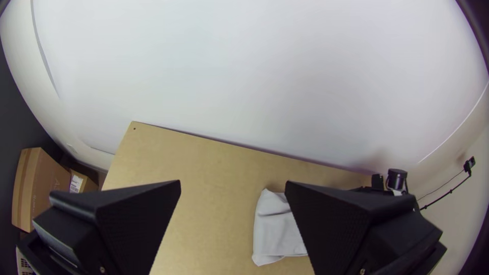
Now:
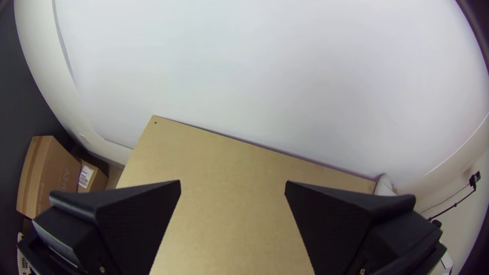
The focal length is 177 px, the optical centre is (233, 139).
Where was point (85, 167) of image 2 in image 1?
[74, 177]
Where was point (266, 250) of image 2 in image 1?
[252, 251]
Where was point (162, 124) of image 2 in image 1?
[141, 129]
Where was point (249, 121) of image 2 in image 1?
[226, 122]
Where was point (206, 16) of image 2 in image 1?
[173, 18]
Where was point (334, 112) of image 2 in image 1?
[313, 107]
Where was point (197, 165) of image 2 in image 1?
[178, 168]
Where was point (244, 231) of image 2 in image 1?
[228, 233]
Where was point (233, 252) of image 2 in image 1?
[218, 254]
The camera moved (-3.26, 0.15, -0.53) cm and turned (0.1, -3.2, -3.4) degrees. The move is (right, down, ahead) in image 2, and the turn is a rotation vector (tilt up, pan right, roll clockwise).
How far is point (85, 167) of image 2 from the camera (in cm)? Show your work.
Same point in image 1: (74, 177)
Lens distortion: too large to triangulate
Estimated depth ≈ 92.0 cm
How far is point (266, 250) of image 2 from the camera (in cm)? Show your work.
Same point in image 1: (252, 251)
Lens distortion: too large to triangulate
Estimated depth ≈ 38.4 cm
